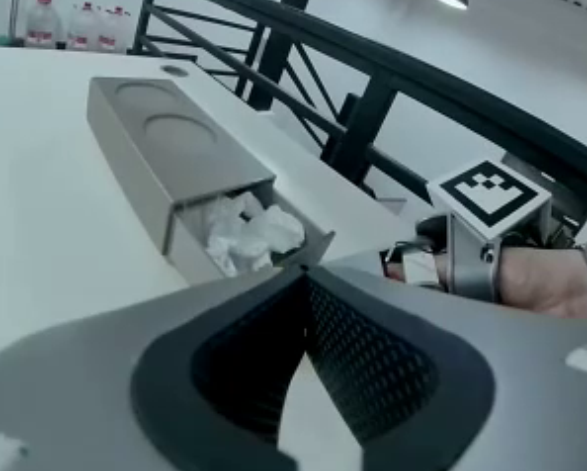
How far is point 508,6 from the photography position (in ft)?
10.468

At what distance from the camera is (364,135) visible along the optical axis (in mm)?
603

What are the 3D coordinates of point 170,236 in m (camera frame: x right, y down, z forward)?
(-0.100, 0.004, 0.244)

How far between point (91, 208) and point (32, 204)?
56mm

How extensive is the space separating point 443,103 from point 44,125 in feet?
2.055

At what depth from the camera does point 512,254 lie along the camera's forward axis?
0.539ft

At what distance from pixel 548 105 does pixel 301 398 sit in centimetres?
565.9

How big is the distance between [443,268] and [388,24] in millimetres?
5973

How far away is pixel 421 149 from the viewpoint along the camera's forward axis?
4476mm

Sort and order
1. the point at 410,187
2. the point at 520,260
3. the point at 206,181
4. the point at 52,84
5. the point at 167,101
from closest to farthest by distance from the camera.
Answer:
the point at 520,260 < the point at 206,181 < the point at 167,101 < the point at 52,84 < the point at 410,187

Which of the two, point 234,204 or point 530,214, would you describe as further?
point 234,204

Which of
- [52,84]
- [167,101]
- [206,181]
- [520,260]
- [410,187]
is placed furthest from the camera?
[410,187]

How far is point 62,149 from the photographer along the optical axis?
0.288 m

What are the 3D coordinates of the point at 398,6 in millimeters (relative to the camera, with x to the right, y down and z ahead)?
(2018, -4117, 4225)

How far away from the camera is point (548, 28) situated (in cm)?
301.0

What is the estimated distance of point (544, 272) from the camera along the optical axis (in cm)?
15.4

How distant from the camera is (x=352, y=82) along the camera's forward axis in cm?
442.4

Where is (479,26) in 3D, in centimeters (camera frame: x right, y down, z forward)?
(323.2, -327.2, 364.0)

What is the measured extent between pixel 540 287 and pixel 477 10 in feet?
18.996

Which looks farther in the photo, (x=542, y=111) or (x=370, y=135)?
(x=542, y=111)

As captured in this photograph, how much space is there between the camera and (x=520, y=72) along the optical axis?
3600mm

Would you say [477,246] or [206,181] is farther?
[206,181]

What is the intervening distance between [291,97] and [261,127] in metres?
0.262
